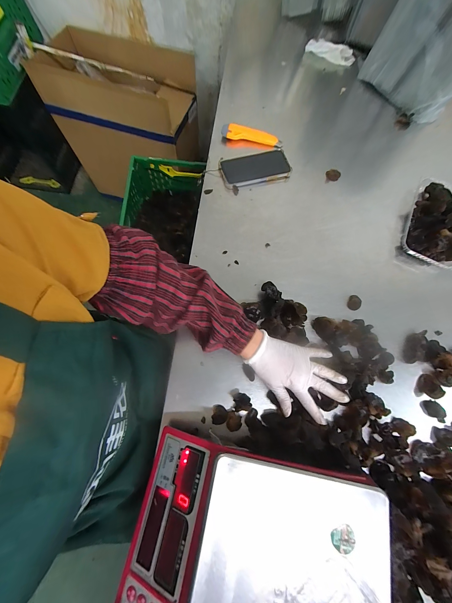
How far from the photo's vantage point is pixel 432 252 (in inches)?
19.98

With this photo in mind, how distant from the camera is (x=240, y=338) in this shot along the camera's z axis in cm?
34.4

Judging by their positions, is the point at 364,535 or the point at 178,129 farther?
the point at 178,129

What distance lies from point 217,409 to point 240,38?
1209 mm

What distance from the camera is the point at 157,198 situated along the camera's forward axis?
35.71 inches

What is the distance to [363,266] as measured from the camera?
1.655 ft

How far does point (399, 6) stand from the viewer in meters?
0.551

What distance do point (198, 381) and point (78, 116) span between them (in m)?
1.273

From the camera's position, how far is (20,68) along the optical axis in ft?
3.112

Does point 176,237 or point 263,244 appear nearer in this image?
point 263,244

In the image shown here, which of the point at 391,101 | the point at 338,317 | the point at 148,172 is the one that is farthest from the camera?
the point at 148,172

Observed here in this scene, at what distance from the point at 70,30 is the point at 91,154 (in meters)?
0.464

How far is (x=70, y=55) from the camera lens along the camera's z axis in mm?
954

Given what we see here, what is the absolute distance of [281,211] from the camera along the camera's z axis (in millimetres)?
533

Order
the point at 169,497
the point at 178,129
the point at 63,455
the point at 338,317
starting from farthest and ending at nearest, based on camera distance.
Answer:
the point at 178,129, the point at 338,317, the point at 169,497, the point at 63,455

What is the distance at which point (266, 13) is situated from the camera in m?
0.799

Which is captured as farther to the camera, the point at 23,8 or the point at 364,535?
the point at 23,8

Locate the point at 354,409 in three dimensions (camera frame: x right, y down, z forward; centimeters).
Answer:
(22.7, 19.1, 40.9)

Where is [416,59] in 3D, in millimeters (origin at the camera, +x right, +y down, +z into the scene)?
(491, -624, 599)

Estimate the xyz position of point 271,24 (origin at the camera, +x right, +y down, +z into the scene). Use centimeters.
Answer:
(15.6, -94.9, 79.7)

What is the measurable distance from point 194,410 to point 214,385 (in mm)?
51

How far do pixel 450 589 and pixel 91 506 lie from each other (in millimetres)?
538

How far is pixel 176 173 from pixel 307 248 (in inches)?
25.78
